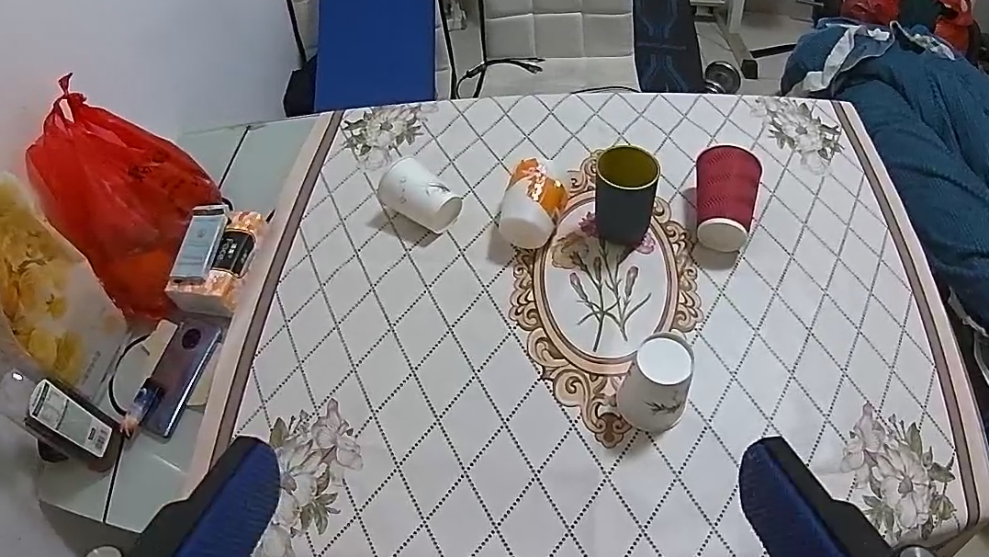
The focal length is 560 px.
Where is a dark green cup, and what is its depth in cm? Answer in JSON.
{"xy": [627, 171], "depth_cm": 62.6}
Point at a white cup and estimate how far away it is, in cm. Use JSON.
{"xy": [412, 192], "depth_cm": 67.6}
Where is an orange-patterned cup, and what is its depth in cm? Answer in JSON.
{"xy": [535, 196], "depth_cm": 63.7}
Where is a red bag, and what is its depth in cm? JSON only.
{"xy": [117, 187], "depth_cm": 59.9}
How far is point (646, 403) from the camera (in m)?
0.496
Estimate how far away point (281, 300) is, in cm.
66.7
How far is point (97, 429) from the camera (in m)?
0.517
